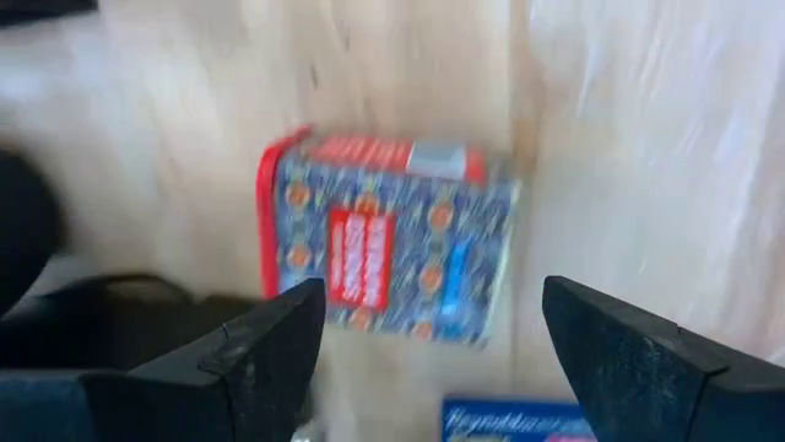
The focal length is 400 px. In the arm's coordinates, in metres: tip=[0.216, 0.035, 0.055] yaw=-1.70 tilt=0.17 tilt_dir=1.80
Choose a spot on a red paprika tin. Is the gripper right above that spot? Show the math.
Red paprika tin: pixel (386, 237)
Going straight down, the gripper lands at: (437, 260)
Gap right in the image ≈ -0.016 m
Gap up in the image ≈ 0.007 m
Image right, in the arm's axes = (cos(yaw), sin(yaw)) = (cos(-1.70), sin(-1.70)) = (-0.129, -0.992)
Image up, in the arm's axes = (-sin(yaw), cos(yaw)) = (0.992, -0.129)
Move = gap right · image right + gap up · image up = -0.016 · (-0.129, -0.992) + 0.007 · (0.992, -0.129) = (0.009, 0.015) m
Target = tip + move = (0.216, 0.035) + (0.009, 0.015) = (0.225, 0.050) m
Distance to move = √(0.009² + 0.015²) = 0.017 m
Lined up (within 0.02 m)? 0.017 < 0.02, so yes
